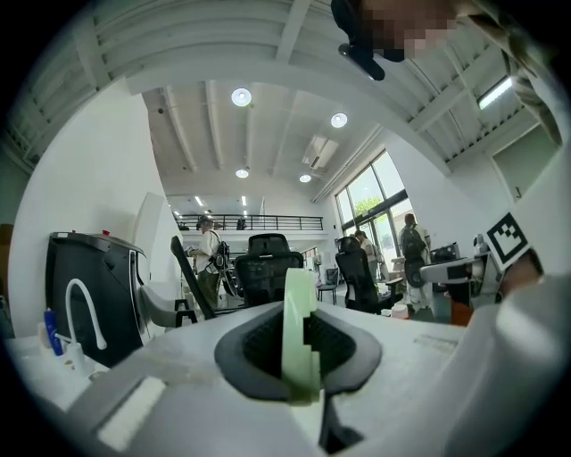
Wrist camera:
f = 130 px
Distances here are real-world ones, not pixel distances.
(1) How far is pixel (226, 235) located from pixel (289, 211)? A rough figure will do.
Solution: I get 3.2 meters.
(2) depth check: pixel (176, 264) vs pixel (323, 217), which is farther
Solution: It's pixel (323, 217).
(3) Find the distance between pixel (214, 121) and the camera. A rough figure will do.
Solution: 3.6 meters from the camera.
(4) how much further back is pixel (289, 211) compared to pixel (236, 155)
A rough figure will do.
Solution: 1.4 meters behind.
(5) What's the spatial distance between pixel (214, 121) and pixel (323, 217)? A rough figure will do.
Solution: Around 6.4 meters, point to point.
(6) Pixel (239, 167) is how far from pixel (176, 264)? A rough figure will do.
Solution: I get 5.1 meters.
